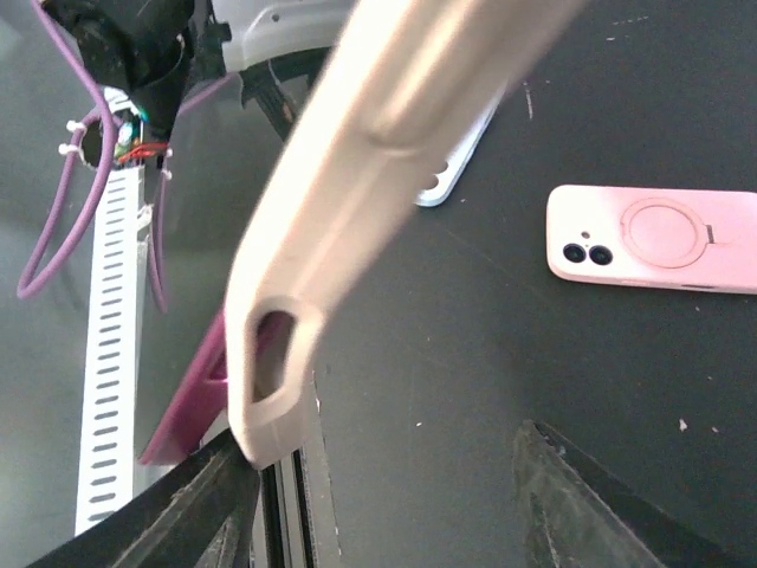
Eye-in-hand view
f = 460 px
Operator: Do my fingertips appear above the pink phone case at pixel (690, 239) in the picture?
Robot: No.
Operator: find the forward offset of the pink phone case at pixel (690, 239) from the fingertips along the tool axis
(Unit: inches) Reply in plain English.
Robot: The along-axis distance from the fingertips to the pink phone case at pixel (690, 239) works out to 9.1 in.
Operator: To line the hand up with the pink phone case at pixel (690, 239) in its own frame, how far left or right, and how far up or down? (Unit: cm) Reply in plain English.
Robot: To line the gripper up with the pink phone case at pixel (690, 239) in its own frame, it should move 21.1 cm to the right and 3.8 cm down.
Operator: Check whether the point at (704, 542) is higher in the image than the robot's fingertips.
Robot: No.
